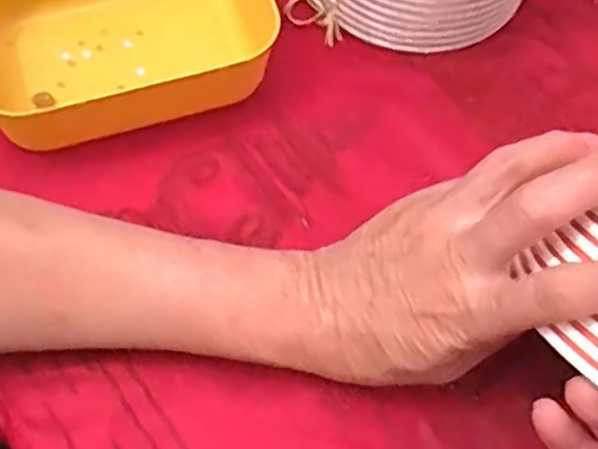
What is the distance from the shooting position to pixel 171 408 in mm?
392

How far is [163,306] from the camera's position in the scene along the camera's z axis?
14.51 inches

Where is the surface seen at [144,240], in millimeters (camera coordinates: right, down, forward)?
(-83, 9, 380)

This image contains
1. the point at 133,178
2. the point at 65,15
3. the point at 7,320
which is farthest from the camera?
the point at 65,15

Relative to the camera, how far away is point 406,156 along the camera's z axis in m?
0.490

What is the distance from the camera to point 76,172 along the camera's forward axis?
1.484ft

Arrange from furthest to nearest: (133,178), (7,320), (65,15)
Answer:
(65,15), (133,178), (7,320)

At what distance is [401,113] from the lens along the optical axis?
50.5cm

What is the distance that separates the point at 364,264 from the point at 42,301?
6.38 inches

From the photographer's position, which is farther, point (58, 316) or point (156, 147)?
point (156, 147)

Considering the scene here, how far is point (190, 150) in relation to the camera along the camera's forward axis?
466mm

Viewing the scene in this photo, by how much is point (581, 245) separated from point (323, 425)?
161 mm

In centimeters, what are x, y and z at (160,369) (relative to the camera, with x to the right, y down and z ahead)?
(-7.8, 8.0, 40.0)

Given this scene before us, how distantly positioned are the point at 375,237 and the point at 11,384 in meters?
0.210

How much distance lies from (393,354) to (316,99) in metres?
0.211

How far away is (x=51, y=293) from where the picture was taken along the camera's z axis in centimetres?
35.6

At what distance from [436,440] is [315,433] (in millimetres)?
64

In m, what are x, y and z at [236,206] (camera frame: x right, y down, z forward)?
(-0.041, -0.012, 0.452)

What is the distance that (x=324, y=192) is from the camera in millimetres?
466

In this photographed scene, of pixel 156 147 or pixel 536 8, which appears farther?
pixel 536 8

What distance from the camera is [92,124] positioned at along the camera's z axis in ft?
1.439

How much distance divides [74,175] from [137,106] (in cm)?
6.1
